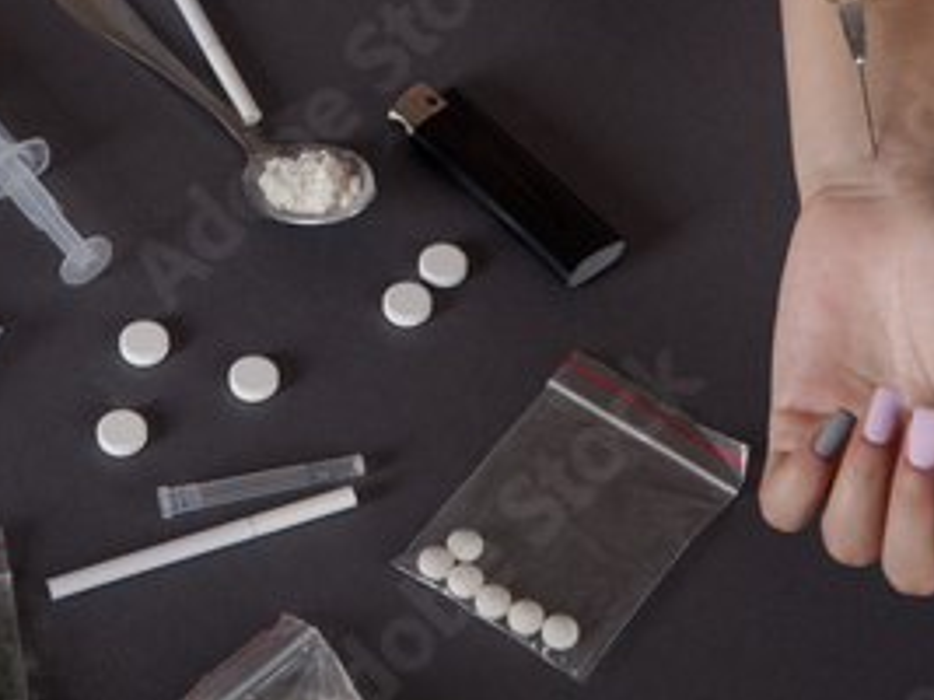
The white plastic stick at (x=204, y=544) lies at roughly twenty-five inches from the camera.
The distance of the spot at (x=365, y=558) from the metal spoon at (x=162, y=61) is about seven inches.
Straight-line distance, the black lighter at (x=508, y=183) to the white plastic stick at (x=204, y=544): six inches.
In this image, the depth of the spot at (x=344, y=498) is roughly twenty-six inches.
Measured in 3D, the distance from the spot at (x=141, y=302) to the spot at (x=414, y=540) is four inches.
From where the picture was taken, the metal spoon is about twenty-nine inches away.
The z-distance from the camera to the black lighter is twenty-seven inches.
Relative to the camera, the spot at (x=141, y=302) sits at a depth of twenty-seven inches.
